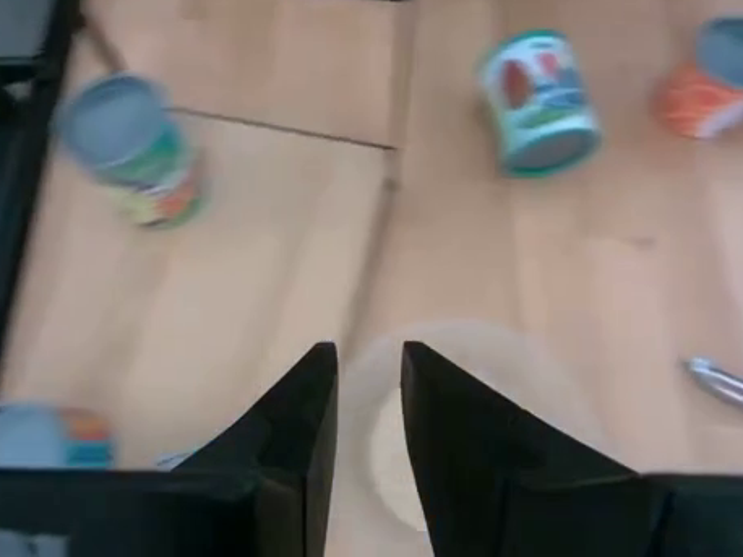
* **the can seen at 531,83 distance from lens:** 359 millimeters
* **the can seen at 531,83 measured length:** 100 millimeters
